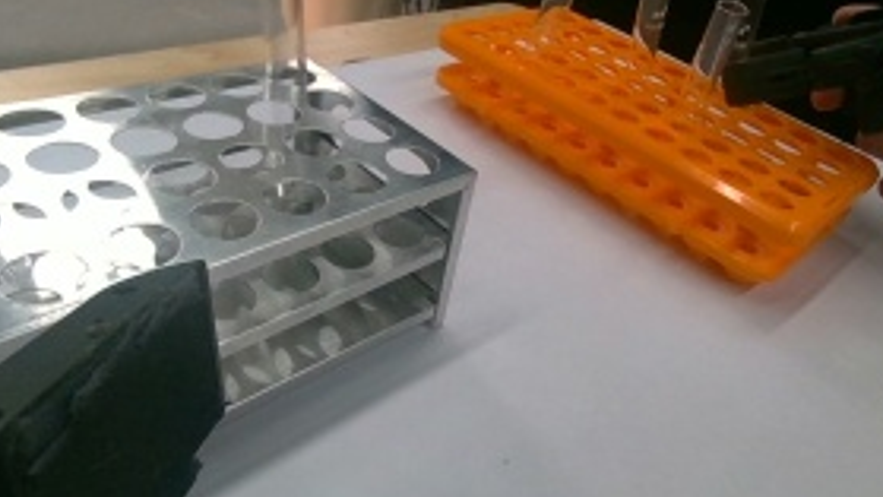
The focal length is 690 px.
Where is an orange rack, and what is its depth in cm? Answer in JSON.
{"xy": [742, 185], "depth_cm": 33.6}
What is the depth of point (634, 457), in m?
0.249
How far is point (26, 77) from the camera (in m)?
0.407
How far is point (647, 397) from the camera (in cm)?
27.4
